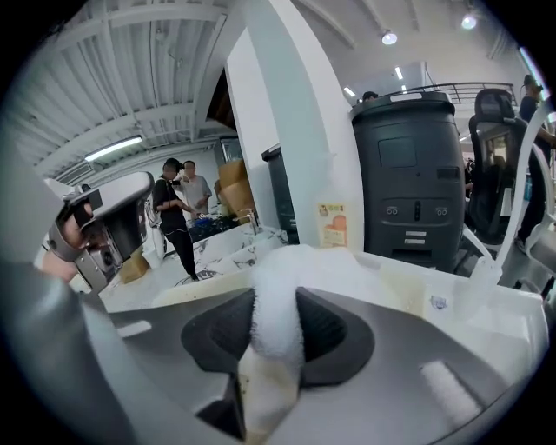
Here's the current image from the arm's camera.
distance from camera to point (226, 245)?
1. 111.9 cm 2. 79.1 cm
2
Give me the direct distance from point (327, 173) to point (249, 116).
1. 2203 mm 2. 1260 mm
2
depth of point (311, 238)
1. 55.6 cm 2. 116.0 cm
1
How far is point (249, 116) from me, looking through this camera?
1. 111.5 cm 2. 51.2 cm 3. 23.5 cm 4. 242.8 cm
1
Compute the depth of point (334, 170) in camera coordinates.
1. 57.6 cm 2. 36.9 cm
2
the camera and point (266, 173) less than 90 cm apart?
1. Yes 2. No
2
